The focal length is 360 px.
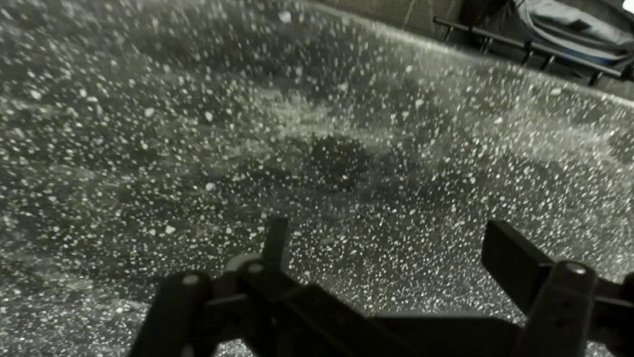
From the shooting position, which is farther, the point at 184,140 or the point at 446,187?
the point at 446,187

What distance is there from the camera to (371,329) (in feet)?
0.27

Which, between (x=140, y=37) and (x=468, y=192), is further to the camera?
(x=468, y=192)

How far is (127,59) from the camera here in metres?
0.16

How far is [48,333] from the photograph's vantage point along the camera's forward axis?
234mm

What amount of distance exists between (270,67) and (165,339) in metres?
0.12

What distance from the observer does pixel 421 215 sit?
22.3 centimetres

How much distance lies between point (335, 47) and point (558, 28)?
0.89m

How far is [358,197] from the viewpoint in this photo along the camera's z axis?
21.1cm

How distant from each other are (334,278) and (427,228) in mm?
69

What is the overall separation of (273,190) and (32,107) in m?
0.12

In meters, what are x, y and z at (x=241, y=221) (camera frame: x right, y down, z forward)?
(-0.044, 0.023, 0.209)

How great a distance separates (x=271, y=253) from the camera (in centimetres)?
12.5

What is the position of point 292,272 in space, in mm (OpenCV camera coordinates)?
(-17, 59, 234)

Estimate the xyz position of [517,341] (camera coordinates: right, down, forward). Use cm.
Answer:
(4.2, 3.4, 7.6)

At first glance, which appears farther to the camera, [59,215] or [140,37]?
[59,215]

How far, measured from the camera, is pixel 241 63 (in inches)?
6.58

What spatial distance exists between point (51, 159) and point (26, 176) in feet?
0.06

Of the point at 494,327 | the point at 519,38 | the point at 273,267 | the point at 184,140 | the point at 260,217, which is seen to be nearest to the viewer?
the point at 494,327

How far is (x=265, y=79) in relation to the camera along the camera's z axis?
0.17 metres

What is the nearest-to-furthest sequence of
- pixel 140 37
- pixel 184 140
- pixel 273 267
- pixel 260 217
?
1. pixel 273 267
2. pixel 140 37
3. pixel 184 140
4. pixel 260 217

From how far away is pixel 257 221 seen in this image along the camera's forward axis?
211mm

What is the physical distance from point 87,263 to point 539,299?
225mm
